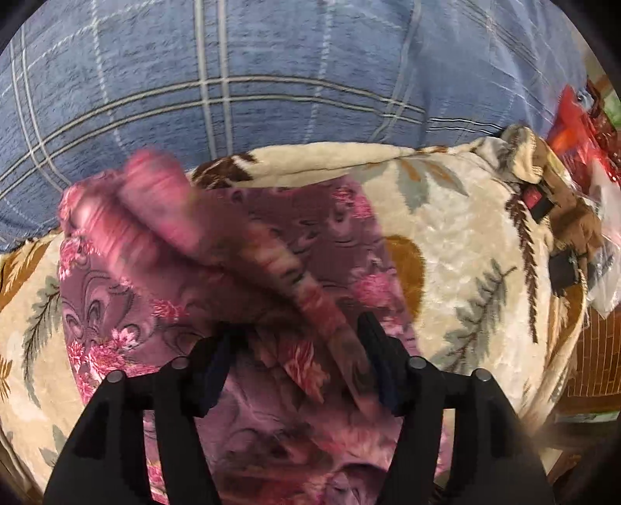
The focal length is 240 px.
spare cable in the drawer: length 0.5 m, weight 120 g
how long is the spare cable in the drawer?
0.5 m
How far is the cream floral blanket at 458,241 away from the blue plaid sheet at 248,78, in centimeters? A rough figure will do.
approx 24cm
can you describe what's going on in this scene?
two black gripper jaws reach in from the bottom and seem to be handling a bunched-up purple cloth with pink flowers. it's on top of a cream blanket with a leaf print, with blue plaid fabric behind it. some red and clear plastic sits off to the right.
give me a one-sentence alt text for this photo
a black two-part gripper holds a rumpled purple floral cloth over patterned bedding.
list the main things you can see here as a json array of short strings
["purple floral cloth", "cream leaf-print blanket", "blue plaid fabric", "black gripper jaws", "red and clear plastic"]
